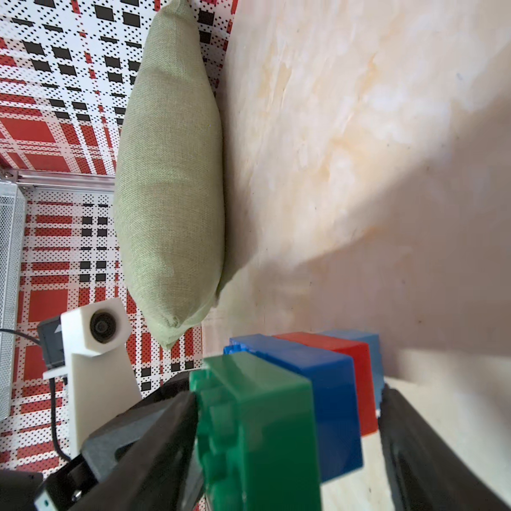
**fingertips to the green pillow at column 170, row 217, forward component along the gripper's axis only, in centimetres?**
approximately 24.1 centimeters

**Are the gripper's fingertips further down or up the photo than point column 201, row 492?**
up

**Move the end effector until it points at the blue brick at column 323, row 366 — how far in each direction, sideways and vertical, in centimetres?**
right: 1.1 centimeters / up: 1.9 centimeters

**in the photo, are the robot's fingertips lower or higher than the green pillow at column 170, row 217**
lower

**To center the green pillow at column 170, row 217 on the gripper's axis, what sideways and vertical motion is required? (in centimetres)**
left: 13.2 centimeters / down: 2.4 centimeters

